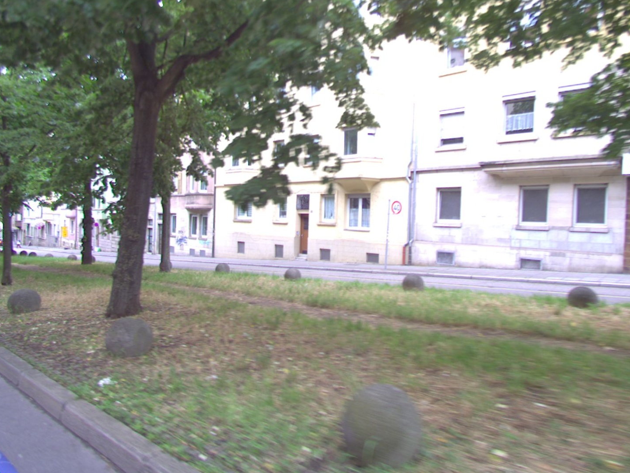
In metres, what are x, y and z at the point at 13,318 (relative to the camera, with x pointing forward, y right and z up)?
(7.44, -5.01, -1.32)

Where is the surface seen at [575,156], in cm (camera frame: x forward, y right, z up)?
(1502, 912, 272)

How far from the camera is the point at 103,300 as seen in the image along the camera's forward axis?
9401 millimetres

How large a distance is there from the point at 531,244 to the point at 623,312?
10.3 m

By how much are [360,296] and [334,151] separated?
5.38m

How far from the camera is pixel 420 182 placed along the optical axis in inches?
783

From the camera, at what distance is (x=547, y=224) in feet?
54.2

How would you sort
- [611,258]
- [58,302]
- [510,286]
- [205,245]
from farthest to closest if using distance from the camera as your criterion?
[205,245] > [611,258] > [510,286] > [58,302]

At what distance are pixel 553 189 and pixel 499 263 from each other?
11.2 ft

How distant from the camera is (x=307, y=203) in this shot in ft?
86.4

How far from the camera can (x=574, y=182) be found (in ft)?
51.5

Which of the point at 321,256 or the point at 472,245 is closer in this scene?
the point at 472,245

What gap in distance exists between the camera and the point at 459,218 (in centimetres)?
1900

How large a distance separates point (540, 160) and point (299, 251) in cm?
1419

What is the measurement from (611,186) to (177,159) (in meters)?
14.4

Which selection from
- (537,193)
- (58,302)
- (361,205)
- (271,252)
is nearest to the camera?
(58,302)

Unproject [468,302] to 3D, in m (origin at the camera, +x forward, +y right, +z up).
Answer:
(7.92, 2.80, -1.17)

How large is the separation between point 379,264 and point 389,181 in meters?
3.92

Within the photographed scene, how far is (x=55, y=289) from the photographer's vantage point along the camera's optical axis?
1169cm

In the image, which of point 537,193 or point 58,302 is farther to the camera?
point 537,193

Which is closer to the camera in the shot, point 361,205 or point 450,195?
point 450,195

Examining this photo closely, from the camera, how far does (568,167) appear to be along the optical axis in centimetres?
1524

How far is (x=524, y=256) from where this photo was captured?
16834 mm
